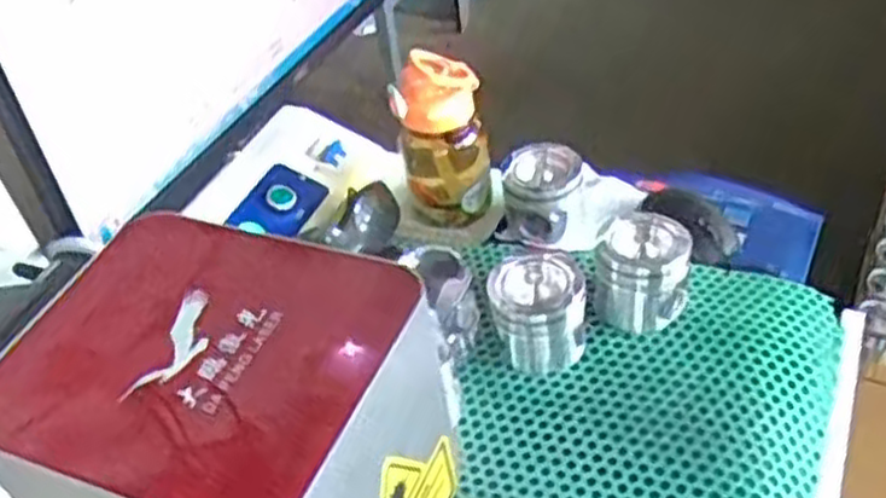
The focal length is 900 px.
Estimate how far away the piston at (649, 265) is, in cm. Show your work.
Edges: (642, 211), (642, 334)
Actual size ≈ 10.6 cm
Size in the image = 334 - 211 = 123 px
Distance from the camera = focal length · actual size / size in the image = 900 · 10.6 / 123 = 77.6 cm
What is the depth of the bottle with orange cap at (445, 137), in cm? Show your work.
Edges: (427, 50), (450, 227)
Actual size ≈ 18.0 cm
Size in the image = √((450 - 427)² + (227 - 50)²) = 178 px
Distance from the camera = focal length · actual size / size in the image = 900 · 18.0 / 178 = 91.0 cm
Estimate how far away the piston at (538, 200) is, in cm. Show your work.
Edges: (542, 142), (542, 245)
Actual size ≈ 10.3 cm
Size in the image = 245 - 142 = 103 px
Distance from the camera = focal length · actual size / size in the image = 900 · 10.3 / 103 = 90.0 cm
